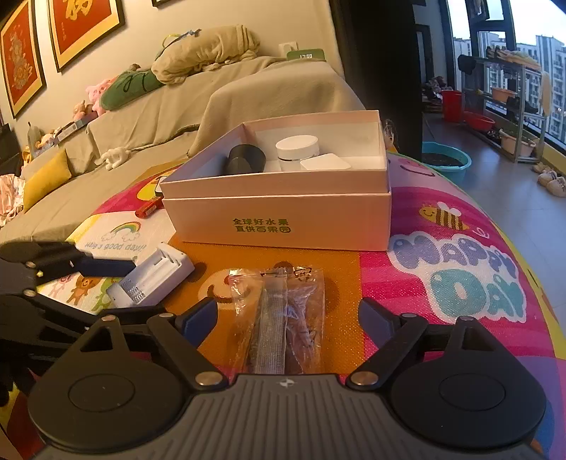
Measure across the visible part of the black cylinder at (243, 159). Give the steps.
True size: about 4.8 cm
Edges: (226, 159), (265, 159)
Size in pixels = 265 - 226 = 39 px
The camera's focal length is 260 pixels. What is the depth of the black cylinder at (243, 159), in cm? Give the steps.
Distance = focal length * true size / size in pixels = 260 * 4.8 / 39 = 32.0 cm
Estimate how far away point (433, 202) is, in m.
0.235
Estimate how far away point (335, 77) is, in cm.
40.0
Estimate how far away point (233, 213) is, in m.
0.210
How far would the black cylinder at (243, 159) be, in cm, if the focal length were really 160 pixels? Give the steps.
Distance = focal length * true size / size in pixels = 160 * 4.8 / 39 = 19.7 cm
